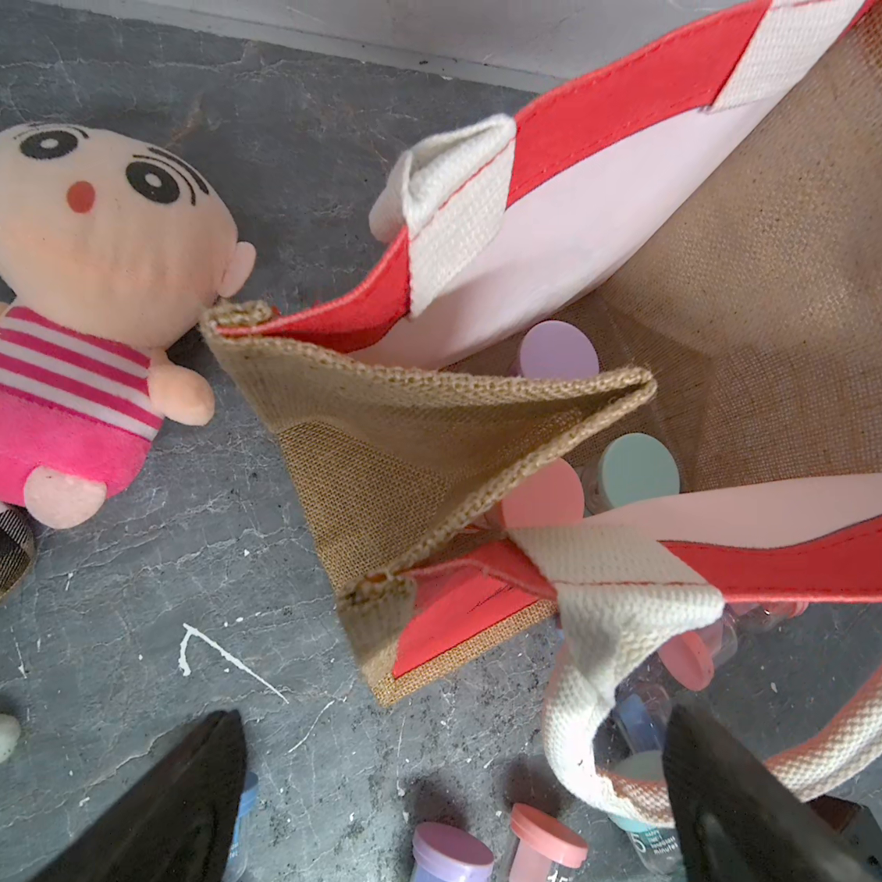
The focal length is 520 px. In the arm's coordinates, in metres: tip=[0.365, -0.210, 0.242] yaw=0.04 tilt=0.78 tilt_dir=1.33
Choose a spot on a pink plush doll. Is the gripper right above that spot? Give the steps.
Pink plush doll: at (106, 232)
Going straight down, the gripper lands at: (356, 649)
Error right in the picture ~ -0.124 m
Error up in the picture ~ 0.174 m
Picture right, in the arm's axes = (cos(yaw), sin(yaw)) = (cos(0.04), sin(0.04)) = (0.999, 0.040)
Picture up, in the arm's axes = (-sin(yaw), cos(yaw)) = (-0.040, 0.999)
Move = error right * picture right + error up * picture up = -0.124 * (0.999, 0.040) + 0.174 * (-0.040, 0.999) = (-0.131, 0.169) m
New position = tip + move = (0.365, -0.210) + (-0.131, 0.169) = (0.234, -0.041) m
Length of the move = sqrt((-0.131)**2 + 0.169**2) = 0.214 m
Lined up (within 0.02 m)? 0.214 >= 0.02, so no
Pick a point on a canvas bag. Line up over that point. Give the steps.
Canvas bag: at (777, 203)
Going straight down, the gripper lands at: (356, 649)
Error right in the picture ~ 0.161 m
Error up in the picture ~ 0.181 m
Picture right, in the arm's axes = (cos(yaw), sin(yaw)) = (cos(0.04), sin(0.04)) = (0.999, 0.040)
Picture up, in the arm's axes = (-sin(yaw), cos(yaw)) = (-0.040, 0.999)
Move = error right * picture right + error up * picture up = 0.161 * (0.999, 0.040) + 0.181 * (-0.040, 0.999) = (0.154, 0.187) m
New position = tip + move = (0.365, -0.210) + (0.154, 0.187) = (0.519, -0.023) m
Length of the move = sqrt(0.154**2 + 0.187**2) = 0.242 m
Lined up already (within 0.02 m)? 0.242 >= 0.02, so no
